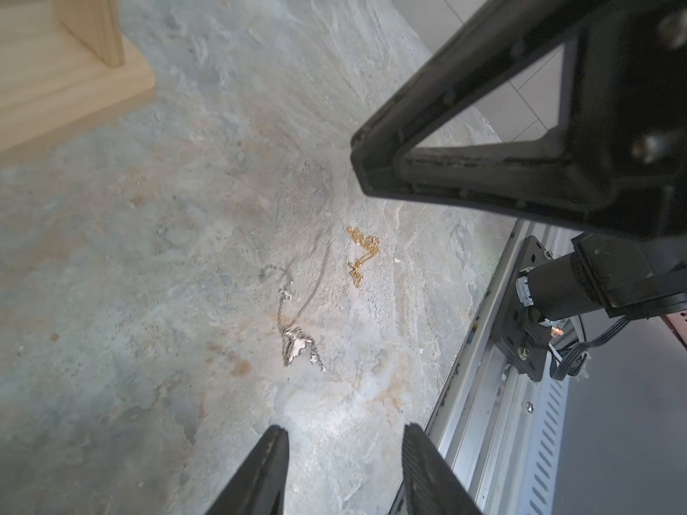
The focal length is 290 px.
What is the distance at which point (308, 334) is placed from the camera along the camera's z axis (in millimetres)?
206

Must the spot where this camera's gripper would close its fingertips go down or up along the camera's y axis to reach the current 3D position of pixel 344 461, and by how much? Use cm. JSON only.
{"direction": "down", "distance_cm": 7.1}

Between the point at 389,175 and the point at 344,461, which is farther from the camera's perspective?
the point at 344,461

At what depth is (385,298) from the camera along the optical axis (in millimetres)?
252

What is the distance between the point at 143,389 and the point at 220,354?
40 millimetres

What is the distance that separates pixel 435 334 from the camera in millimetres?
264

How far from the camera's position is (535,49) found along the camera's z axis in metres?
0.060

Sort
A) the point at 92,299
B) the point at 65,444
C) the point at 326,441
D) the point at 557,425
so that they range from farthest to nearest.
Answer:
the point at 557,425 > the point at 326,441 > the point at 92,299 > the point at 65,444

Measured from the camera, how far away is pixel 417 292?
0.273 meters

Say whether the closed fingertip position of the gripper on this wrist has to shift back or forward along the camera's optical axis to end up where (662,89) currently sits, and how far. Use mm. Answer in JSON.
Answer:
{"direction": "back", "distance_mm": 33}

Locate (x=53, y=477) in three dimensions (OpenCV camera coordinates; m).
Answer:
(-0.129, 0.091, 0.125)

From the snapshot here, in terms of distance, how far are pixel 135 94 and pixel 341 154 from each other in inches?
6.67

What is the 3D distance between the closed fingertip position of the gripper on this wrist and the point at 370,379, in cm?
12.8

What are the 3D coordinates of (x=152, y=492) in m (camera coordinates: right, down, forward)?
(-0.093, 0.108, 0.137)

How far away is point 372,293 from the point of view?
0.247m

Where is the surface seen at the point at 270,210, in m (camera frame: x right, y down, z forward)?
(-0.058, -0.034, 0.231)

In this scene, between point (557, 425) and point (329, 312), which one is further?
point (557, 425)

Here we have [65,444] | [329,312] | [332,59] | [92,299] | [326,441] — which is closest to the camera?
[65,444]

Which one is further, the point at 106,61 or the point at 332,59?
the point at 332,59

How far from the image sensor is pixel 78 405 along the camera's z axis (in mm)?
138

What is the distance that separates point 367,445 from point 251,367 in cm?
9.5

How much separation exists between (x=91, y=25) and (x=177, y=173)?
92 millimetres

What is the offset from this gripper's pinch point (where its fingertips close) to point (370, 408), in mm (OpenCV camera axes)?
(18, 49, 113)

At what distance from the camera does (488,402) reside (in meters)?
0.261

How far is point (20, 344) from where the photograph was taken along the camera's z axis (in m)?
0.137

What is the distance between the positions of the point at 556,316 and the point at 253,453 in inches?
14.01

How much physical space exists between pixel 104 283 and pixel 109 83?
0.430 ft
